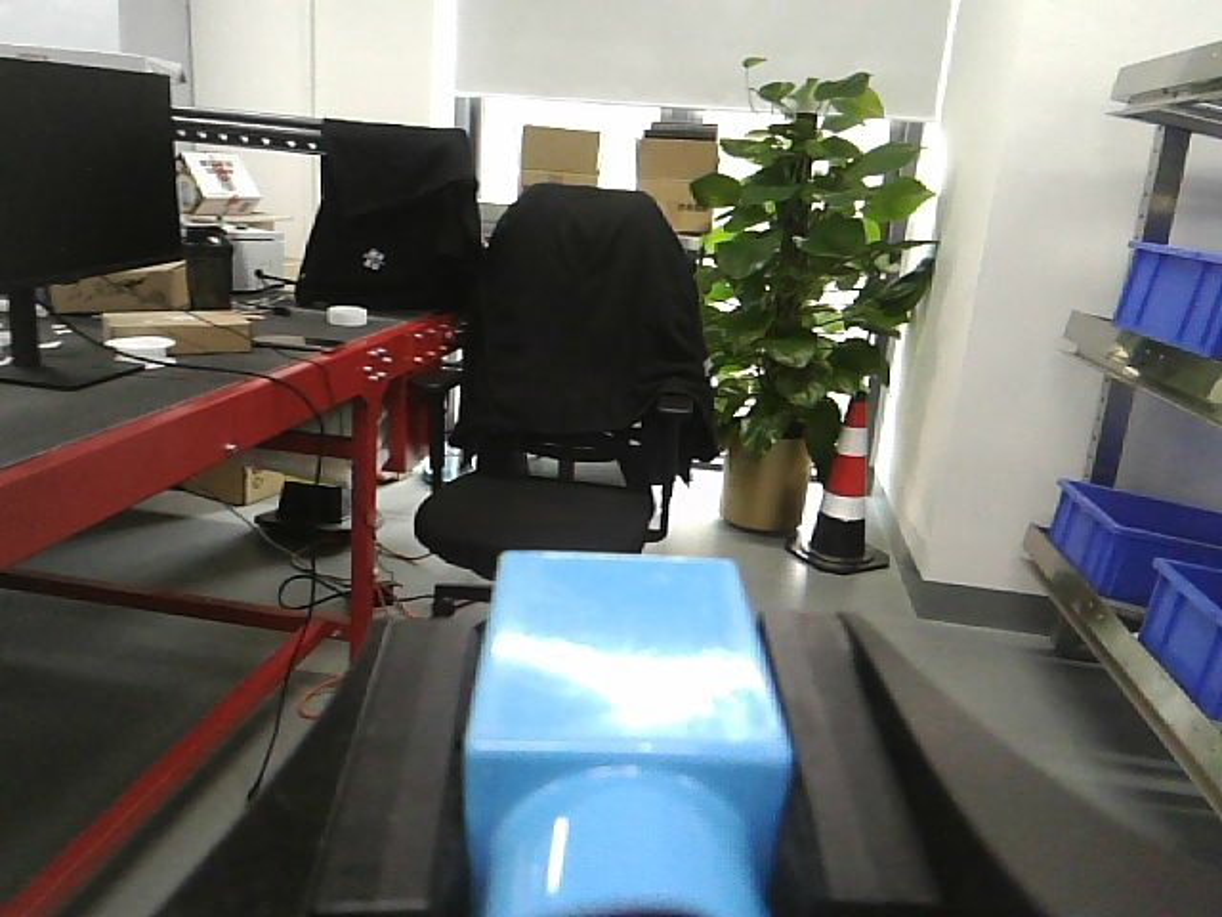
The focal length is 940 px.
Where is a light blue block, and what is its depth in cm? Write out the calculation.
Pixel: (629, 669)
Endpoints: (466, 734), (789, 734)
Size in the image = 789 - 466 = 323 px
Physical size ~ 2.8 cm
Distance = focal length * physical size / size in the image = 940 * 2.8 / 323 = 8.1 cm
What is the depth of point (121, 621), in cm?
217.2
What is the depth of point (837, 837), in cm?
7.7
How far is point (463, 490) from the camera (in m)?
2.052
